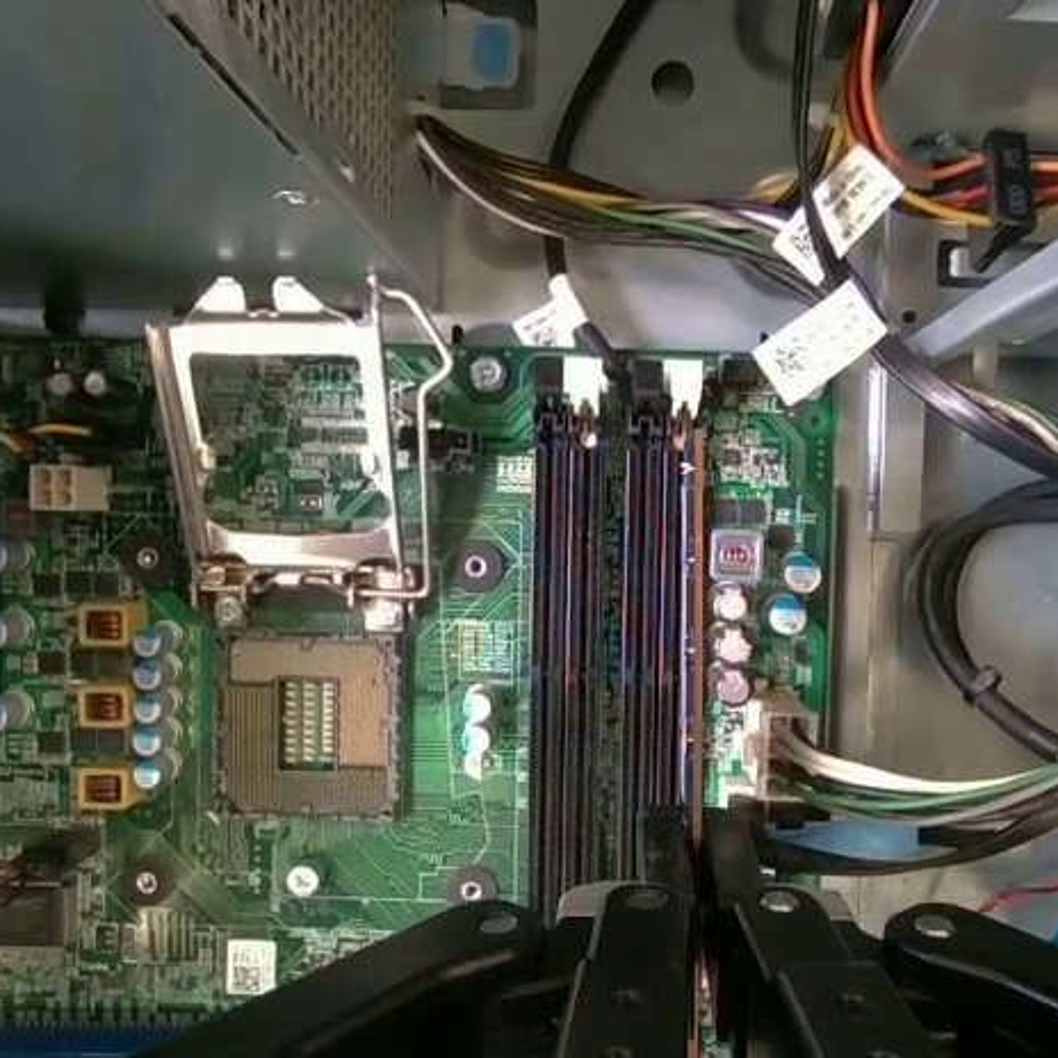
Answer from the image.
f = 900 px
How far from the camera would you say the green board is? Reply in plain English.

The camera is separated from the green board by 204 millimeters.

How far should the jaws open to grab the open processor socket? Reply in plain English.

The breadth of the open processor socket is about 41 millimeters.

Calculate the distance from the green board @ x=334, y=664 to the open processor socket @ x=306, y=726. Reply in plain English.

Taking depth into account, the green board and the open processor socket are 16 millimeters apart.

